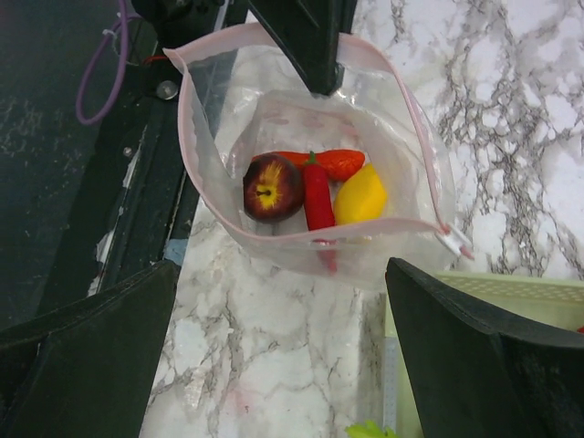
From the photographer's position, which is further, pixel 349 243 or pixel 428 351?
pixel 349 243

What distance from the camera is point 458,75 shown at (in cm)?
49.9

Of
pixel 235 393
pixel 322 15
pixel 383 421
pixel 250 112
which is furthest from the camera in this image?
pixel 235 393

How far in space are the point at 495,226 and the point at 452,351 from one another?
1.327 feet

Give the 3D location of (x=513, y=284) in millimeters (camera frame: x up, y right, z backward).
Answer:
(-62, 213, -346)

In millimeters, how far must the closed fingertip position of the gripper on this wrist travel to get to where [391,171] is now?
93

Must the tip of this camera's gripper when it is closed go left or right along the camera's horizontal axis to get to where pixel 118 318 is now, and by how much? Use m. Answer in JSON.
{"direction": "left", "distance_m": 0.043}

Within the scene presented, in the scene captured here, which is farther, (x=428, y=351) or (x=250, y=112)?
(x=250, y=112)

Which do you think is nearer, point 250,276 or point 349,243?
point 349,243

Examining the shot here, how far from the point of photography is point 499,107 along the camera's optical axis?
0.483 metres

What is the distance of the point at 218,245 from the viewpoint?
43.0cm

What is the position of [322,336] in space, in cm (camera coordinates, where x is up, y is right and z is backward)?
(-12.9, 3.1, -39.9)

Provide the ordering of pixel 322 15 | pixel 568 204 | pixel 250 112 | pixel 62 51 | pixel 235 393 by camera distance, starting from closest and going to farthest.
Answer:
1. pixel 322 15
2. pixel 250 112
3. pixel 235 393
4. pixel 568 204
5. pixel 62 51

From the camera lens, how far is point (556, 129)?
1.549ft

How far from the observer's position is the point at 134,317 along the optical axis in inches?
4.30

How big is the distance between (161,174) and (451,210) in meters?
0.383

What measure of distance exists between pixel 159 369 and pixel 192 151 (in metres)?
0.283

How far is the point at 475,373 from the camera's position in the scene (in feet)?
0.247

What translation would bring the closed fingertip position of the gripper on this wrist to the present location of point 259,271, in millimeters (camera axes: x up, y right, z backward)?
(-40, -35, -272)

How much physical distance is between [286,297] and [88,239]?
0.251 metres

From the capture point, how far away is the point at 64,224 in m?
0.439

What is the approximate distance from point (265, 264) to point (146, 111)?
0.875ft

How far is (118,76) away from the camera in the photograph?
495mm

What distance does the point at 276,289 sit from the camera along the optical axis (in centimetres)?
41.5

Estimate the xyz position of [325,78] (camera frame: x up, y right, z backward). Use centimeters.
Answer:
(8.0, 1.7, -20.1)

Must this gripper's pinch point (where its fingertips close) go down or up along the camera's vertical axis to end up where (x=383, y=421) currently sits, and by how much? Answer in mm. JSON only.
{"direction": "down", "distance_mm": 150}

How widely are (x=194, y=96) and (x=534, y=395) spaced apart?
0.222 m
